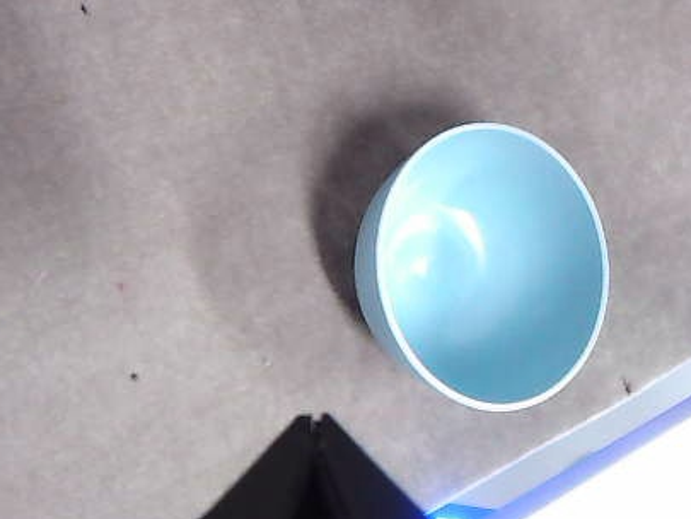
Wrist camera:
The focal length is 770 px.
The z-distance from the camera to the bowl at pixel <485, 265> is 380 millimeters.
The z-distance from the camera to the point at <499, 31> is 411 millimeters.
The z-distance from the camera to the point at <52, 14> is 304 millimeters.
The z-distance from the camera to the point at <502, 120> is 408 millimeters.
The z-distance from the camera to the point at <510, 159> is 351 millimeters.
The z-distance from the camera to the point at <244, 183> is 334 millimeters.
